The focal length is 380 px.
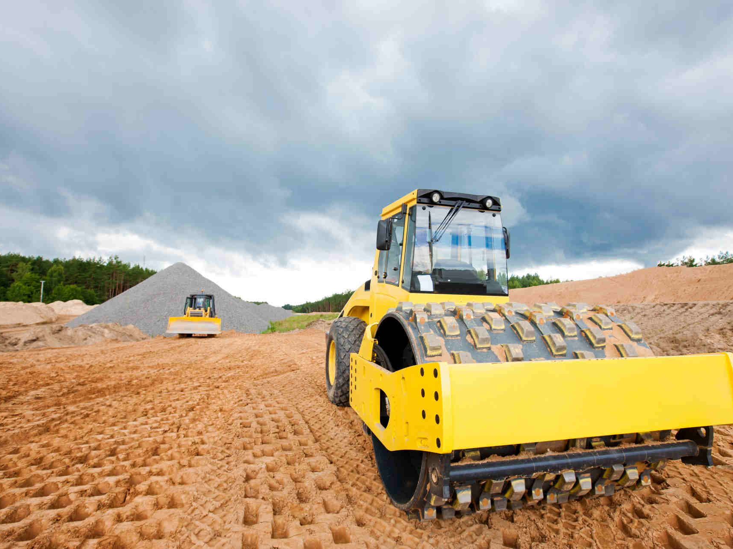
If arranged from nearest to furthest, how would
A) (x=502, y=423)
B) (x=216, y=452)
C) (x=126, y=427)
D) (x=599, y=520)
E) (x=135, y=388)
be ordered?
(x=502, y=423)
(x=599, y=520)
(x=216, y=452)
(x=126, y=427)
(x=135, y=388)

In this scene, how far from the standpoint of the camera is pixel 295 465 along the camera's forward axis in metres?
3.01

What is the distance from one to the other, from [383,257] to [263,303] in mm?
39084

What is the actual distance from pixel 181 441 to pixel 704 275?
1355cm

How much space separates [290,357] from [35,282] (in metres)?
66.5

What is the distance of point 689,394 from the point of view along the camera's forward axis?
183 cm

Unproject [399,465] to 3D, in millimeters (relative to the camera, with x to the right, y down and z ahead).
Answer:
(228, 1295, 2568)

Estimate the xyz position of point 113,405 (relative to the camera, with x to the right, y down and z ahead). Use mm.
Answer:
(-3161, 1645, 4763)

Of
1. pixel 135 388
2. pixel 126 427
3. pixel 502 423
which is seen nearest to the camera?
pixel 502 423

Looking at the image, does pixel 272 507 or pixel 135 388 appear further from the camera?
pixel 135 388

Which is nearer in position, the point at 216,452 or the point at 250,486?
the point at 250,486

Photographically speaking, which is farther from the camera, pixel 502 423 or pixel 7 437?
pixel 7 437

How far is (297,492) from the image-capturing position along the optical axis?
2.58 meters

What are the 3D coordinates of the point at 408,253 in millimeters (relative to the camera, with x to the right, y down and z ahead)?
(402, -203, 3637)

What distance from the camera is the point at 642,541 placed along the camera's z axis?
2023mm

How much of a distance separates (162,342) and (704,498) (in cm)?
1594

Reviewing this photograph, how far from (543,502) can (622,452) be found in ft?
2.05

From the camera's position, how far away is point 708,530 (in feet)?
6.93

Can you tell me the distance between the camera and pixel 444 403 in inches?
60.0

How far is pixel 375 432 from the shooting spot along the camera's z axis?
2281 mm

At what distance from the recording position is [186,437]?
361 centimetres

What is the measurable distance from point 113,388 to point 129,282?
7043 centimetres

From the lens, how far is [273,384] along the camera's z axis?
619cm
